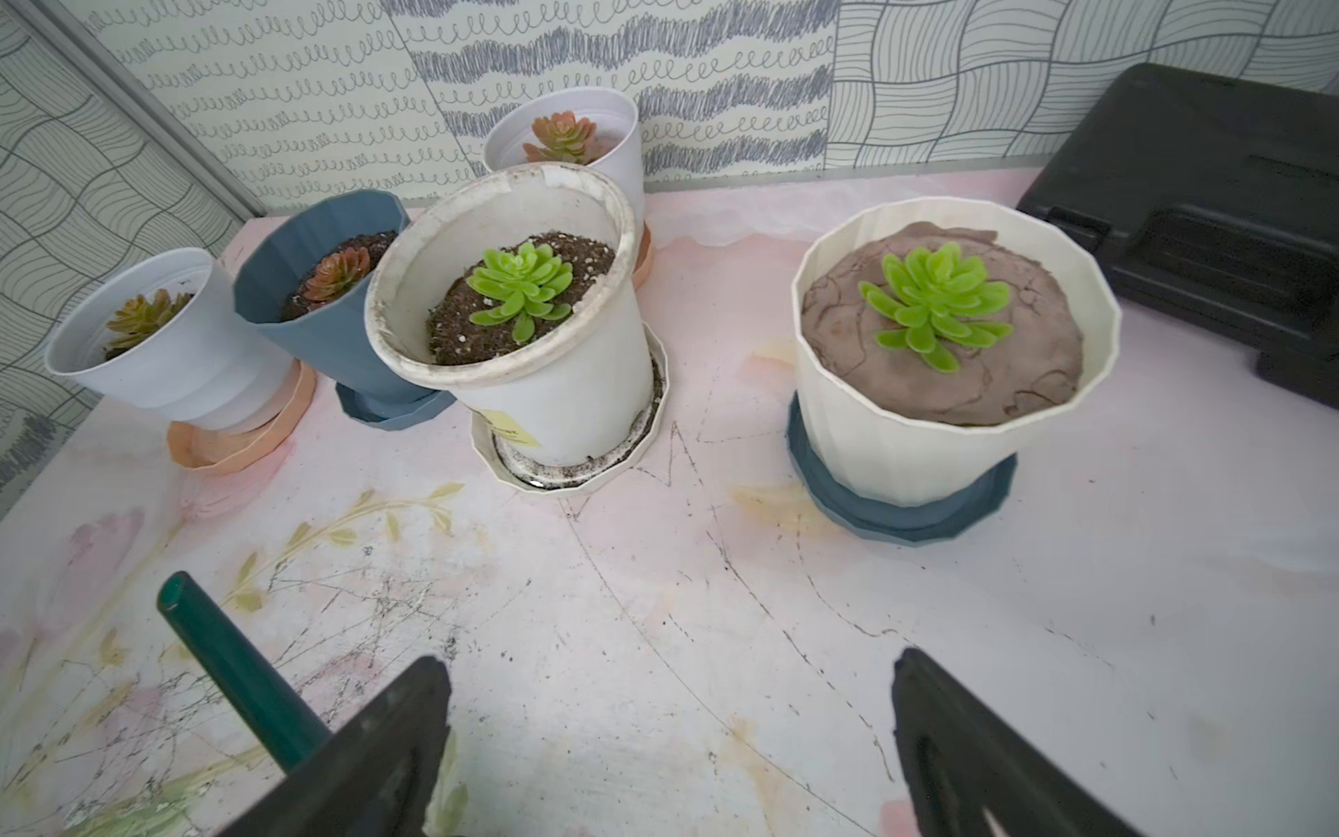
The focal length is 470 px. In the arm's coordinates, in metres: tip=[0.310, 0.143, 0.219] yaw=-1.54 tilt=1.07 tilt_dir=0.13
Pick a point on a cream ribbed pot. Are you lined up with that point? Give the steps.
Cream ribbed pot: pixel (907, 454)
Going straight down, the gripper lands at: (731, 727)
Gap right in the picture: about 0.096 m
Gap up in the picture: about 0.096 m
Picture right, in the arm's axes = (cos(yaw), sin(yaw)) = (cos(-1.54), sin(-1.54)) = (0.031, -1.000)
Picture up, in the arm's axes = (-sin(yaw), cos(yaw)) = (1.000, 0.031)
Move = gap right * picture right + gap up * picture up = 0.096 * (0.031, -1.000) + 0.096 * (1.000, 0.031) = (0.099, -0.093) m
Target = tip + move = (0.310, 0.143) + (0.099, -0.093) = (0.409, 0.050) m
Length of the move = sqrt(0.099^2 + (-0.093)^2) = 0.136 m
Lined up (within 0.02 m)? 0.136 >= 0.02, so no
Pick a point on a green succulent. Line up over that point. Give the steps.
Green succulent: pixel (522, 289)
Going straight down, the gripper lands at: (731, 727)
Gap right in the picture: about -0.101 m
Gap up in the picture: about 0.202 m
Picture right, in the arm's axes = (cos(yaw), sin(yaw)) = (cos(-1.54), sin(-1.54)) = (0.031, -1.000)
Picture up, in the arm's axes = (-sin(yaw), cos(yaw)) = (1.000, 0.031)
Move = gap right * picture right + gap up * picture up = -0.101 * (0.031, -1.000) + 0.202 * (1.000, 0.031) = (0.199, 0.107) m
Target = tip + move = (0.310, 0.143) + (0.199, 0.107) = (0.509, 0.250) m
Length of the move = sqrt(0.199^2 + 0.107^2) = 0.226 m
Lined up already (within 0.02 m)? 0.226 >= 0.02, so no
